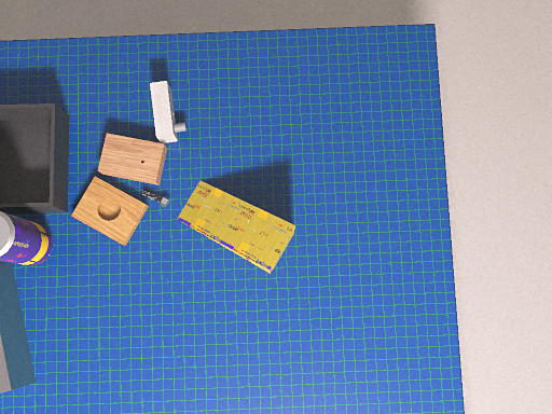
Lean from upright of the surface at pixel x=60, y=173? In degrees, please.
about 0°

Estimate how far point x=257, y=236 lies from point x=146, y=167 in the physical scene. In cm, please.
about 17.3 centimetres

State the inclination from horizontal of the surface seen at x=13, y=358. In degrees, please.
about 90°

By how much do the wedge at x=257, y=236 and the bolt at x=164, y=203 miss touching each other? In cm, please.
about 1.9 centimetres

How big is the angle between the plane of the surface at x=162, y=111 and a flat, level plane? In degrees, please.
about 0°

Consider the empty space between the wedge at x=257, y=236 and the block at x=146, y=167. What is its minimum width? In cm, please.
about 4.2 centimetres

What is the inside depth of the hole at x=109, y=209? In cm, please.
about 1.0 centimetres

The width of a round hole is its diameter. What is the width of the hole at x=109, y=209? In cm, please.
about 2.9 centimetres

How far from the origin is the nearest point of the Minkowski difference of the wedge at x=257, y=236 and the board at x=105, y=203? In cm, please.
about 4.0 centimetres

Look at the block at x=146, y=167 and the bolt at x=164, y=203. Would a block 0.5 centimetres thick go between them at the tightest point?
yes

